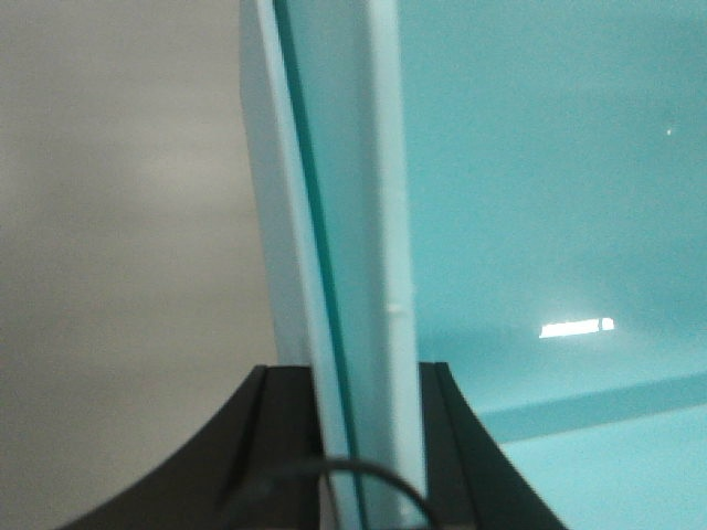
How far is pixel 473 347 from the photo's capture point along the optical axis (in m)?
0.211

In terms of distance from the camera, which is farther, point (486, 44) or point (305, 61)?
point (486, 44)

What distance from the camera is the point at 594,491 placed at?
215 millimetres

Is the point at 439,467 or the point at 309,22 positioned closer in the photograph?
the point at 439,467

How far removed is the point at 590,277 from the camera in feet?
0.691

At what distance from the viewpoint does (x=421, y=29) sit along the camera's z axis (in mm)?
189

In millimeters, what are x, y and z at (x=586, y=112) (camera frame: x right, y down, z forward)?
(92, -48, 207)

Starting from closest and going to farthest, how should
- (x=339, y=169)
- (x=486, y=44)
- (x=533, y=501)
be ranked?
(x=533, y=501), (x=339, y=169), (x=486, y=44)

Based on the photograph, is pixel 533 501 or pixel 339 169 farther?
pixel 339 169

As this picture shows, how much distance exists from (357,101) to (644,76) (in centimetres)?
18.4

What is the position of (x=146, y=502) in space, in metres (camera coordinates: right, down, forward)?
(-0.023, 0.031, 0.065)

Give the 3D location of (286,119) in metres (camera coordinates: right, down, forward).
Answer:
(-0.011, -0.024, 0.109)

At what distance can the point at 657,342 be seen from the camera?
8.89 inches

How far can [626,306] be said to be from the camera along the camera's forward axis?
21.7cm

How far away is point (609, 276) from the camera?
0.212 m

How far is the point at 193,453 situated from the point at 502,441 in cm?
18.4

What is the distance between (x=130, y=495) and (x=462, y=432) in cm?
4.6

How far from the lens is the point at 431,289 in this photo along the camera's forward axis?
0.692 ft

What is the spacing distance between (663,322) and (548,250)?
66 millimetres

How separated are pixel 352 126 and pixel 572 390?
184mm

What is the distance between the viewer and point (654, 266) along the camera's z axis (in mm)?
220

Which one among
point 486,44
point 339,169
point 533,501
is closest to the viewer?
point 533,501

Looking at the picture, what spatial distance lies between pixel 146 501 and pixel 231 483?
1.0 cm
